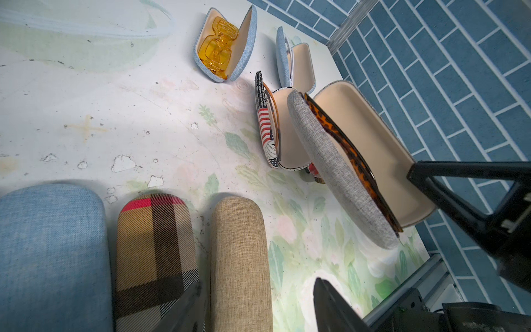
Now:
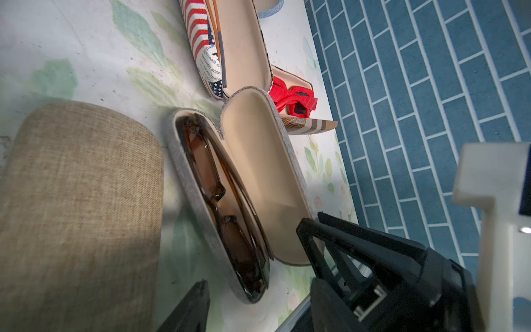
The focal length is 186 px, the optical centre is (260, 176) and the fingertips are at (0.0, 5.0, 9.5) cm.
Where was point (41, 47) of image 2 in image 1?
[205, 171]
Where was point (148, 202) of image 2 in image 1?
[261, 241]
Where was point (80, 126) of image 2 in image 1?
[233, 209]
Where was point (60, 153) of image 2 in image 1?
[230, 223]
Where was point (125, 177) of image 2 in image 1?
[251, 229]
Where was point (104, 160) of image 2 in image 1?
[244, 222]
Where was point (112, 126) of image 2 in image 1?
[242, 205]
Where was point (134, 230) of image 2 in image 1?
[259, 255]
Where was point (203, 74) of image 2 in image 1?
[267, 155]
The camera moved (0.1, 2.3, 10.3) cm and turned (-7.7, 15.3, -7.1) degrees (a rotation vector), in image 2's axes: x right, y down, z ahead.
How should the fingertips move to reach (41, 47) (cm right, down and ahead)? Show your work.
In image 1: (205, 171)
Lens distortion: small
Corrected for the turn = (205, 171) rotated by (7.7, -15.3, 7.1) degrees = (146, 132)
Shift in x = 146 - 41 = 105 px
Pixels from centre = 146 - 260 = -114 px
Depth = (focal length * move right - pixels from centre * move ahead) / shift = (186 * 0.1 - (-114) * 10.3) / 105 = (18.6 - (-1174.2)) / 105 = 1192.8 / 105 = 11.4 cm
Right of the camera: about -13.4 cm
Down from the camera: about -7.5 cm
Offset = (right, down, depth) - fingertips = (-13.4, -7.5, 11.4) - (0.0, 5.0, 9.5) = (-13.4, -12.5, 1.9) cm
Between the fingers? no
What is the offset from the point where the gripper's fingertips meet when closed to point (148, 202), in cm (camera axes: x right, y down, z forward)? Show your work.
In image 1: (261, 241)
Lens distortion: small
Corrected for the turn = (261, 241) rotated by (7.7, -15.3, 7.1) degrees = (204, 213)
Shift in x = 204 - 148 = 56 px
Pixels from centre = 204 - 260 = -56 px
Depth = (focal length * move right - pixels from centre * move ahead) / shift = (186 * 0.1 - (-56) * 10.3) / 56 = (18.6 - (-576.8)) / 56 = 595.4 / 56 = 10.6 cm
Right of the camera = (x - centre x) * depth / focal length = (148 - 260) * 10.6 / 186 = -6.4 cm
Down from the camera = (y - centre y) * depth / focal length = (202 - 176) * 10.6 / 186 = 1.5 cm
Offset = (right, down, depth) - fingertips = (-6.4, 1.5, 10.6) - (0.0, 5.0, 9.5) = (-6.4, -3.5, 1.1) cm
Between the fingers? no
